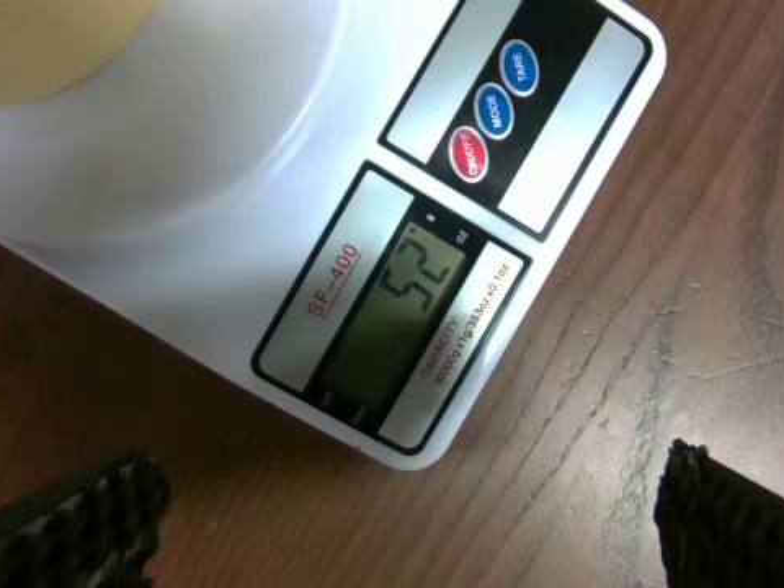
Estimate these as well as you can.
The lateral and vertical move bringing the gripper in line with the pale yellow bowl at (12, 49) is 8.0 centimetres to the left and 7.0 centimetres up.
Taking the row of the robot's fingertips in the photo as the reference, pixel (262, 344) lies above it.
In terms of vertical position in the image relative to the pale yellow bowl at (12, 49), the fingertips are further down.
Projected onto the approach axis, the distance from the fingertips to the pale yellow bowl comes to 4.5 centimetres.
